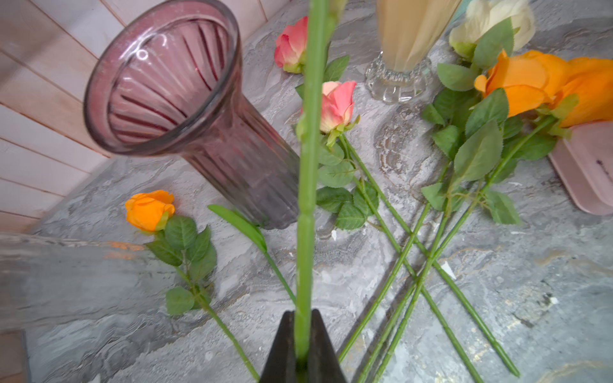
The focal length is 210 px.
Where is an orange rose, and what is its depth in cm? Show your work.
Pixel: (150, 208)
Edge pixels: (148, 193), (152, 231)
Size in pixels = sqrt((152 - 148)^2 + (231 - 193)^2) = 38 px
Real size: about 5.2 cm
Distance = focal length * real size / size in pixels = 210 * 5.2 / 38 = 28.7 cm
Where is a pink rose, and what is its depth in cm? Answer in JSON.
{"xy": [290, 52], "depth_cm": 32.5}
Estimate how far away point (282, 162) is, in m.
0.207
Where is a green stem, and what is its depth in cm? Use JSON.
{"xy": [269, 258], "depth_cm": 28.7}
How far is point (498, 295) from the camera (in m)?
0.223
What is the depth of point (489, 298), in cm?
22.4
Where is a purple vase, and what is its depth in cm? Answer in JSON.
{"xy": [167, 102], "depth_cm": 15.2}
